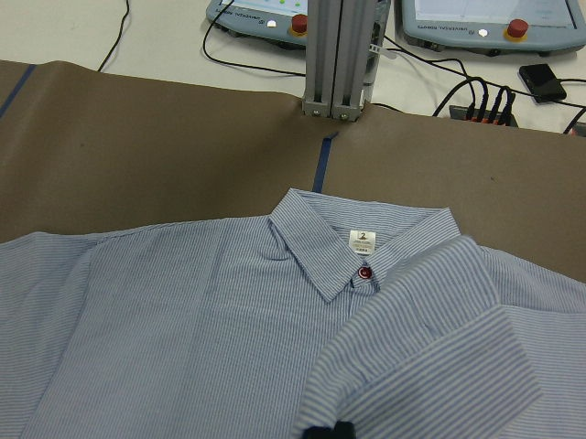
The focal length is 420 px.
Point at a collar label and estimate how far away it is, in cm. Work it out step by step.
Location: (363, 240)
Opposite edges: (348, 241), (375, 243)
Apparent size = √((375 − 348)² + (243 − 241)²) = 27 px
True size ≈ 2.6 cm
Distance = focal length × true size ÷ apparent size = 420 × 2.6 ÷ 27 = 40.4 cm
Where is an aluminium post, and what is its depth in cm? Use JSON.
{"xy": [339, 55], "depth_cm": 42.1}
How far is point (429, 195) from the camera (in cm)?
45.2
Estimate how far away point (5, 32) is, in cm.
74.2
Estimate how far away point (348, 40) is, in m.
0.406
